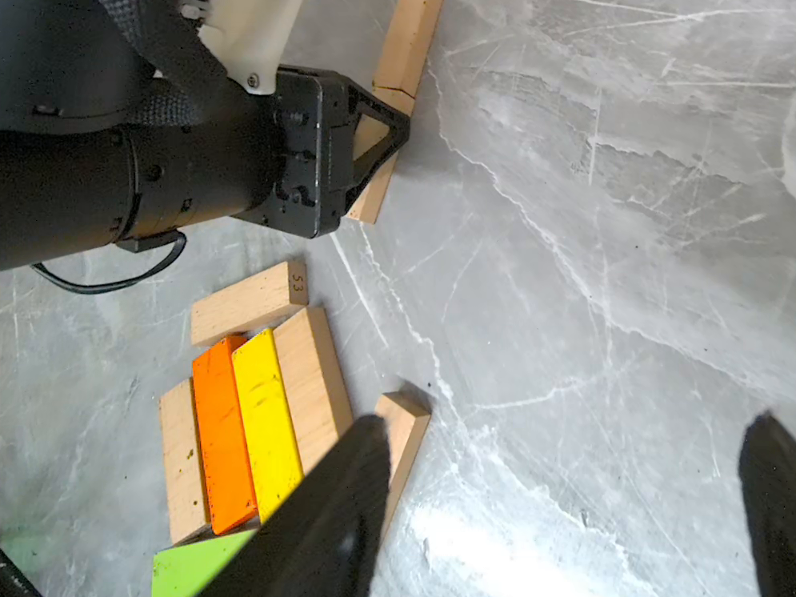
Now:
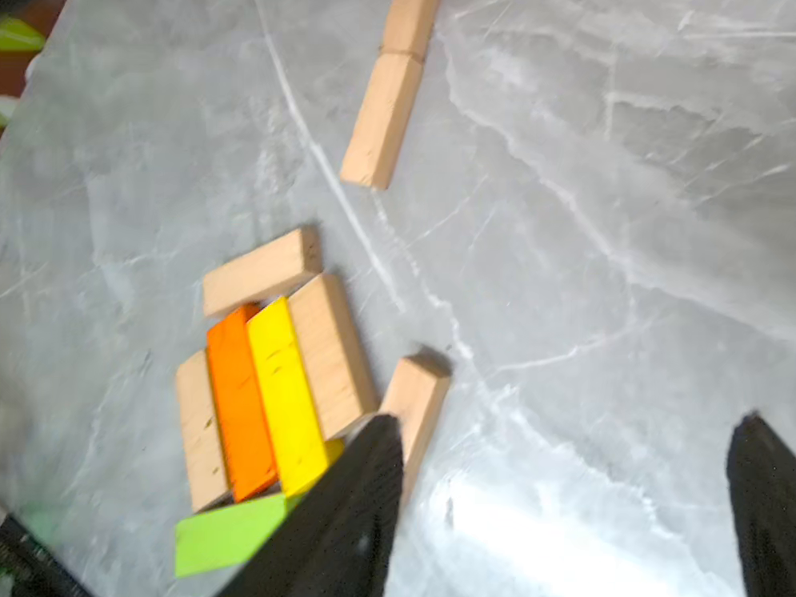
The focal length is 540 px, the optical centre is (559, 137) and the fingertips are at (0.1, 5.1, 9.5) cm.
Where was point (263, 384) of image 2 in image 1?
[246, 416]
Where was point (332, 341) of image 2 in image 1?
[315, 375]
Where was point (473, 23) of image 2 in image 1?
[463, 62]
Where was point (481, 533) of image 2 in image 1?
[455, 575]
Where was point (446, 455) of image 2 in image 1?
[424, 494]
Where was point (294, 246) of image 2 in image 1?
[281, 278]
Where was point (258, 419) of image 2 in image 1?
[239, 451]
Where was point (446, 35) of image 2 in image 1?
[437, 73]
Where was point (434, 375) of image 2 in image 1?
[415, 413]
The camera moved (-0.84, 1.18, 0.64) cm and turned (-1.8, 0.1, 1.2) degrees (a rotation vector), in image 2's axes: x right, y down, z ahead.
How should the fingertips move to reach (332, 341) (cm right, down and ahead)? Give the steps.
Same point in image 1: (315, 375)
Lens distortion: small, but non-square pixels can throw off triangulation
Depth: about 28.6 cm
Right of the camera: about -12.1 cm
Down from the camera: about 10.1 cm
Offset = (right, down, depth) - fingertips = (-12.1, 10.1, 28.6) - (0.1, 5.1, 9.5) = (-12.2, 5.0, 19.1) cm
Would the fingertips close on that exact spot? no
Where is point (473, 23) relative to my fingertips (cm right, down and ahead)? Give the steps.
Same point in image 1: (463, 62)
Lens distortion: small, but non-square pixels can throw off triangulation
Depth: about 32.7 cm
Right of the camera: about -5.3 cm
Down from the camera: about -6.5 cm
Offset = (right, down, depth) - fingertips = (-5.3, -6.5, 32.7) - (0.1, 5.1, 9.5) = (-5.4, -11.6, 23.2) cm
Would the fingertips close on that exact spot? no
